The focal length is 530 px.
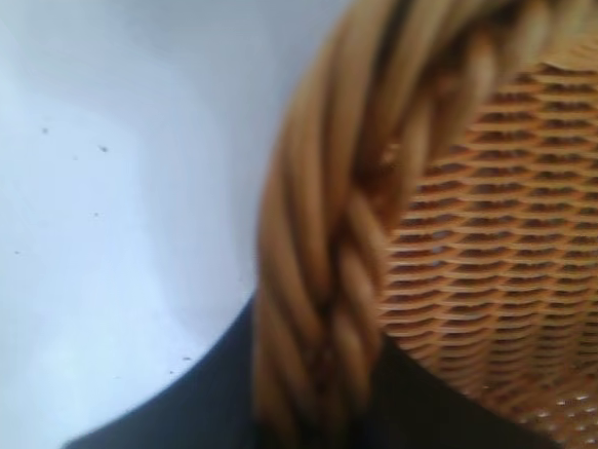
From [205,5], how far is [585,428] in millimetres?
184

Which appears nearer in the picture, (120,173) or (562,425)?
(120,173)

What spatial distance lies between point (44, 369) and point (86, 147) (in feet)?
0.246

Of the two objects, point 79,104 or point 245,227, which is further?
point 245,227

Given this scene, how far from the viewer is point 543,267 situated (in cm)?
17.9

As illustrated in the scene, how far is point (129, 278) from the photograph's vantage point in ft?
0.549

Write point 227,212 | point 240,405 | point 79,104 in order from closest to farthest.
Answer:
point 240,405 → point 79,104 → point 227,212

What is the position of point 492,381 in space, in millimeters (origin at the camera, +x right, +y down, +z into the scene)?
(70, 57, 194)

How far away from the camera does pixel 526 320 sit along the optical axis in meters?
0.185

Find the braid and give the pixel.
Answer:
(328,287)

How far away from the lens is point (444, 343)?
0.182 meters

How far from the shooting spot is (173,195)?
16.0 centimetres

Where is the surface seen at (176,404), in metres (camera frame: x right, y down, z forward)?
(-0.016, 0.024, 0.071)

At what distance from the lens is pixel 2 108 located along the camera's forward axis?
137 mm

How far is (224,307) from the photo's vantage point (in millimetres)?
182

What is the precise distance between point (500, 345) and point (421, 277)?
0.150ft

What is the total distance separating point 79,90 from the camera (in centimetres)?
14.0
